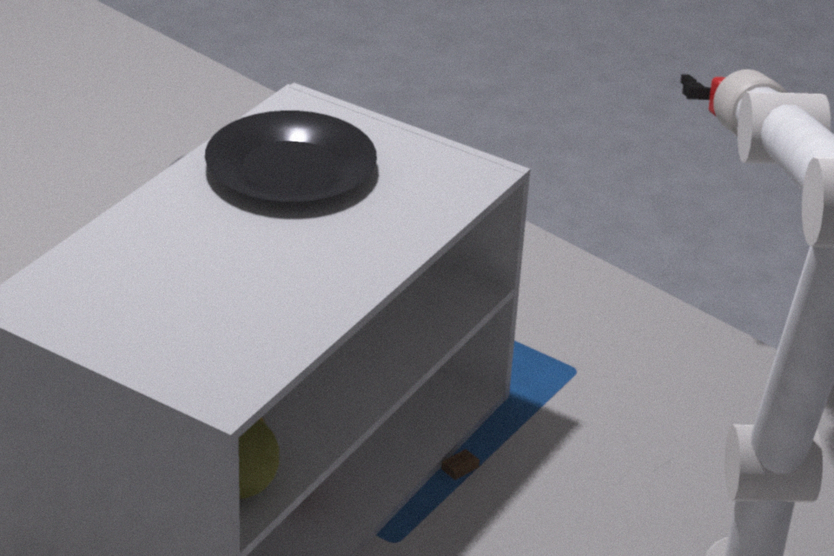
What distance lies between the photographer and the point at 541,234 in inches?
89.30

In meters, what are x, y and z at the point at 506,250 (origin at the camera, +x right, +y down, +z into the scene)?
(0.090, -0.027, 1.904)

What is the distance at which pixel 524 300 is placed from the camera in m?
2.159

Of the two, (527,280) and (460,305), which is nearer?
(460,305)

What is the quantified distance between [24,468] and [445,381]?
501mm

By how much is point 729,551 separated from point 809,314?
13.16 inches

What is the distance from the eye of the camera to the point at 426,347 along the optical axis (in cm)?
183.9

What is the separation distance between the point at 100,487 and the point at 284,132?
420mm

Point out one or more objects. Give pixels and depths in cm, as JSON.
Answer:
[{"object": "plate", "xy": [290, 155], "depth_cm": 184.3}]

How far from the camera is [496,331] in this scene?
6.450 ft

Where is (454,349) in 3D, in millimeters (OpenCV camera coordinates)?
(37, 69, 1845)

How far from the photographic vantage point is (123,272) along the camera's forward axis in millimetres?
1682

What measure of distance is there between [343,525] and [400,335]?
0.625ft

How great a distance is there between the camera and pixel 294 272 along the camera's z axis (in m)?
1.694

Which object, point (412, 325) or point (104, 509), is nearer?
point (104, 509)

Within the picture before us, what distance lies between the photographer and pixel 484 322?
1.886 meters

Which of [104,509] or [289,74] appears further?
[289,74]

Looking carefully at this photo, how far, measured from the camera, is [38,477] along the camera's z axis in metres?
1.688
